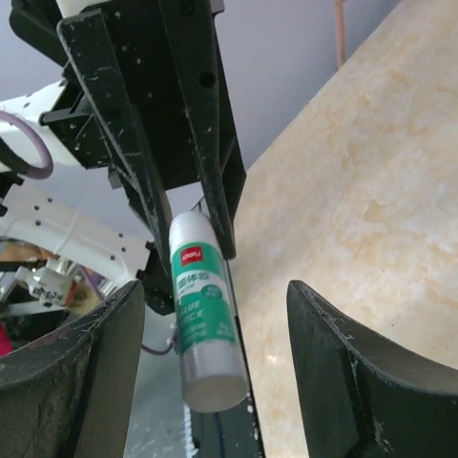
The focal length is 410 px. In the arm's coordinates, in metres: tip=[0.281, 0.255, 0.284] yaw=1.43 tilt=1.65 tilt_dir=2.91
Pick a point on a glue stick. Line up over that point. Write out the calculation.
Glue stick: pixel (214, 372)
Where the gripper would land: (216, 288)
Offset right in the image ~ 0.007 m
Offset up in the image ~ -0.037 m
Image right, in the arm's axes = (cos(yaw), sin(yaw)) = (cos(1.43), sin(1.43)) = (0.140, 0.990)
Image up, in the arm's axes = (-sin(yaw), cos(yaw)) = (-0.990, 0.140)
Move = offset right * image right + offset up * image up = 0.007 * (0.140, 0.990) + (-0.037) * (-0.990, 0.140) = (0.038, 0.002) m
Goal = tip + move = (0.281, 0.255) + (0.038, 0.002) = (0.319, 0.257) m
Distance to move = sqrt(0.038**2 + 0.002**2) = 0.038 m
Lined up already (within 0.02 m)? 0.038 >= 0.02, so no
